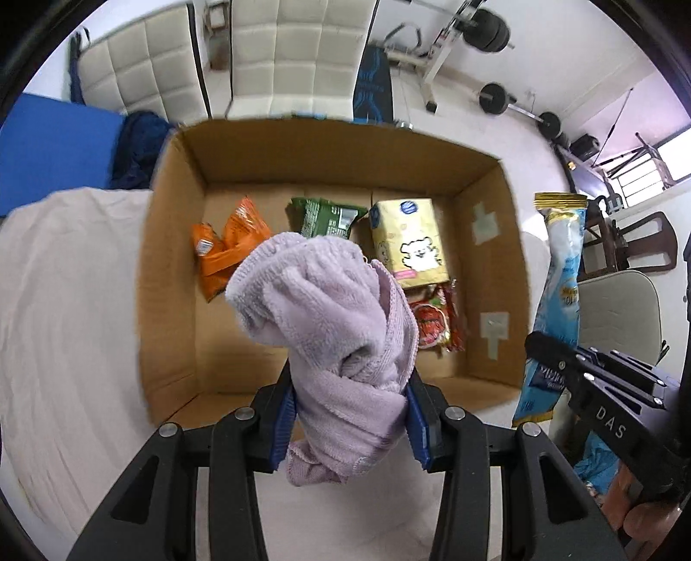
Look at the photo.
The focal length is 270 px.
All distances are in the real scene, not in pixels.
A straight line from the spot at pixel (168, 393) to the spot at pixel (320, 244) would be 18.7 centimetres long.
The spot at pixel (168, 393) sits 17.2 centimetres from the camera.
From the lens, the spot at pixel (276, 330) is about 9.6 centimetres away.
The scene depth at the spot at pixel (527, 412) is 15.0 centimetres.
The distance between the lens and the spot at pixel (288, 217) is 28.0 centimetres.
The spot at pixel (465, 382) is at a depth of 27.1 centimetres.
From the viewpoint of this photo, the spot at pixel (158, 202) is 16.3 centimetres away.
